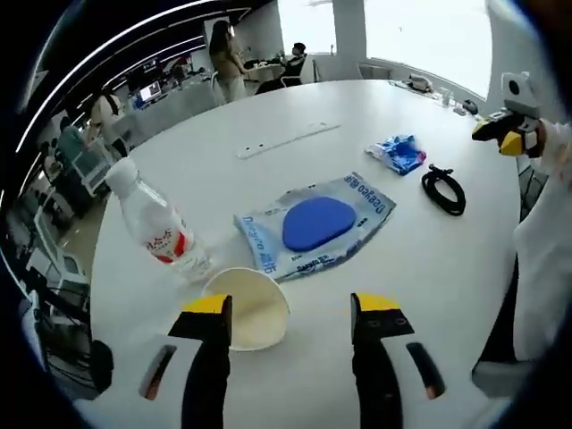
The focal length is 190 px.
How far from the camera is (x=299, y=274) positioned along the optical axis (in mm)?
219

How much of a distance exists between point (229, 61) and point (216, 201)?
89.86 inches

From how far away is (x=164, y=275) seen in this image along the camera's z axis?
22.9 centimetres

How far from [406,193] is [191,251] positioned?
0.34 m

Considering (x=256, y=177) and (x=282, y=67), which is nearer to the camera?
(x=256, y=177)

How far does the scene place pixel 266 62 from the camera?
101.98 inches

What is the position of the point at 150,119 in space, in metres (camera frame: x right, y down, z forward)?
(-0.736, -0.486, 0.691)

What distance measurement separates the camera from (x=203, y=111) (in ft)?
2.74

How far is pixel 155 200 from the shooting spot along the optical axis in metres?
0.14

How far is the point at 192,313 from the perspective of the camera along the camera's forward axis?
79 millimetres

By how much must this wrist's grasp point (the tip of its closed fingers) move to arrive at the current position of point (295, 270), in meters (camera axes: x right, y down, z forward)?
(0.007, 0.019, 0.094)

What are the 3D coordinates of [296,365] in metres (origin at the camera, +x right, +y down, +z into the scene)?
(0.005, 0.160, 0.150)

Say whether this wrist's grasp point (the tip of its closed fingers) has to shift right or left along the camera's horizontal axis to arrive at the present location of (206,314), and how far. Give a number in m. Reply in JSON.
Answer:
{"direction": "left", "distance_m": 0.042}

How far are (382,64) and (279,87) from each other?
60.99 inches

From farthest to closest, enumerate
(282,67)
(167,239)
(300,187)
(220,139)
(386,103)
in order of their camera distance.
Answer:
(282,67) → (386,103) → (220,139) → (300,187) → (167,239)

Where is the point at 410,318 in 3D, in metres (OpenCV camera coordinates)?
(0.141, 0.126, 0.164)

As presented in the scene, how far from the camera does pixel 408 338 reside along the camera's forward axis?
5.6 cm

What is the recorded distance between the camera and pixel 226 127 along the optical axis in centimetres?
56.4

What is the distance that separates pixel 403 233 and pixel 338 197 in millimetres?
117

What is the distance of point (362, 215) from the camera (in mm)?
264

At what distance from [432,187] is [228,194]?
1.261 ft

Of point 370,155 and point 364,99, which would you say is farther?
point 364,99

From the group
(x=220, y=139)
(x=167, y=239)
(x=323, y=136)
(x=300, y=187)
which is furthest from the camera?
(x=220, y=139)

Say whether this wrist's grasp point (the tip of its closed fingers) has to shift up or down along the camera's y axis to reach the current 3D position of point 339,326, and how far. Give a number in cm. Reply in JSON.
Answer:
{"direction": "down", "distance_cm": 7.5}

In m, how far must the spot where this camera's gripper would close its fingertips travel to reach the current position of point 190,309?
0.07

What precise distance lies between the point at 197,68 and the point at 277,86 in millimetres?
3314

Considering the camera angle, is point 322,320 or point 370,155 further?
point 370,155
